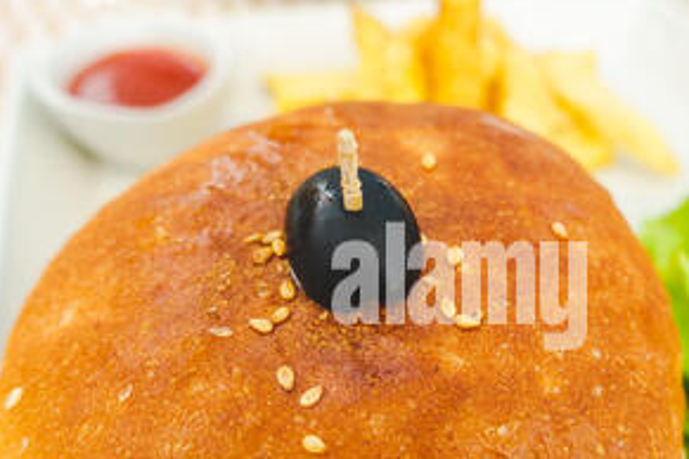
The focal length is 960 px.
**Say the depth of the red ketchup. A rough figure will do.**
287mm

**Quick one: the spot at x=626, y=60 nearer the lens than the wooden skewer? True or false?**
false

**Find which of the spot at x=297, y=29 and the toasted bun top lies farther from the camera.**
the spot at x=297, y=29

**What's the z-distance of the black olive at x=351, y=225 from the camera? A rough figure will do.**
151mm

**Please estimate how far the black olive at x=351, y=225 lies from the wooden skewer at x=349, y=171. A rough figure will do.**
8mm

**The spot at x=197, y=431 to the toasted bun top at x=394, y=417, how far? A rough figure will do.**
31mm

